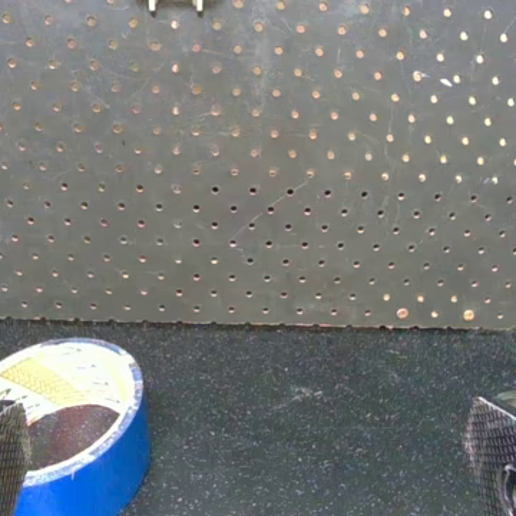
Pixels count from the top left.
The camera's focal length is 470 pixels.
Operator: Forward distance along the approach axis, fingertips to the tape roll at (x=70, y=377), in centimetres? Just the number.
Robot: 13.5
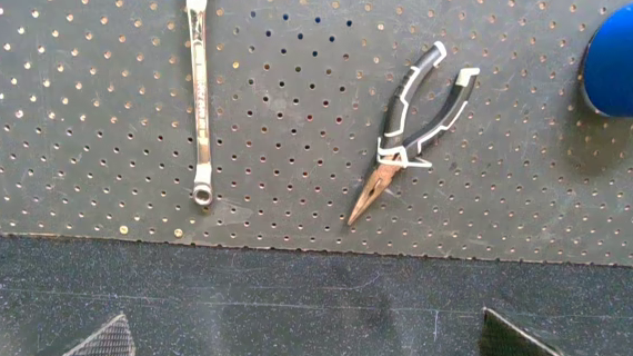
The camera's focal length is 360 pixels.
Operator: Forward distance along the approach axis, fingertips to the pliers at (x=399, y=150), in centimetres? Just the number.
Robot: 23.3
